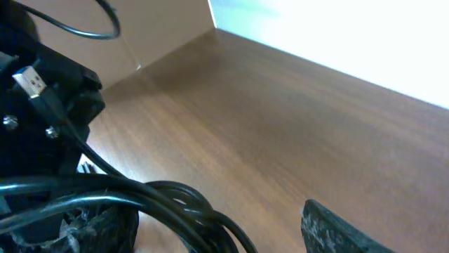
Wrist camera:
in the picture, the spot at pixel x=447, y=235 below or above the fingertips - Below.
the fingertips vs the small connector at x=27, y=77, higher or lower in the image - Lower.
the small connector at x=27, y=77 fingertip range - 13.1 cm.
